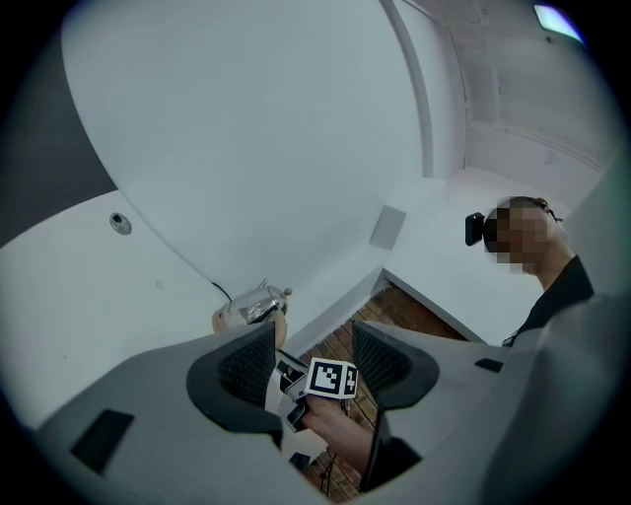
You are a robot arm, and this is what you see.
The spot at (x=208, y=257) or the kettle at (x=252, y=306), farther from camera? spot at (x=208, y=257)
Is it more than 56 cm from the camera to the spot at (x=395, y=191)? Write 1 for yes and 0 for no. 1
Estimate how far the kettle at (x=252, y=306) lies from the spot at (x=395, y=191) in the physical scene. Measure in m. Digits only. 0.876
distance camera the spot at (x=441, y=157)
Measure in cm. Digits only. 75.6
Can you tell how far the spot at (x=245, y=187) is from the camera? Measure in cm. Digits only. 40.7
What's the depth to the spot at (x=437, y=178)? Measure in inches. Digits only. 32.5
